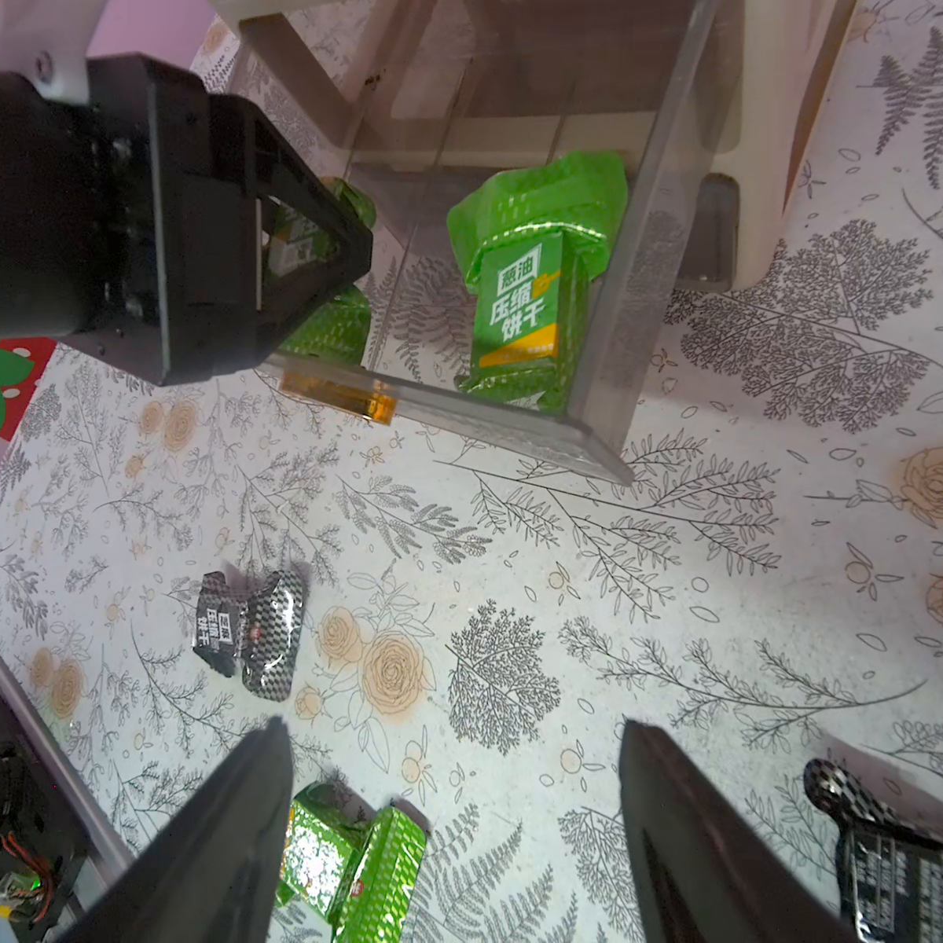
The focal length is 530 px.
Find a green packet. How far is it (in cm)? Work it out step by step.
Position in the image: (383, 882)
Edges: (354, 871), (413, 888)
Apparent size = sqrt((413 - 354)^2 + (888 - 871)^2) = 61 px
True size ≈ 2.9 cm
Depth = focal length * true size / apparent size = 530 * 2.9 / 61 = 25.2 cm
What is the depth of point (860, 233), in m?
0.23
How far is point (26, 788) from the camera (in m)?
0.37
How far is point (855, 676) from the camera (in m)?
0.20
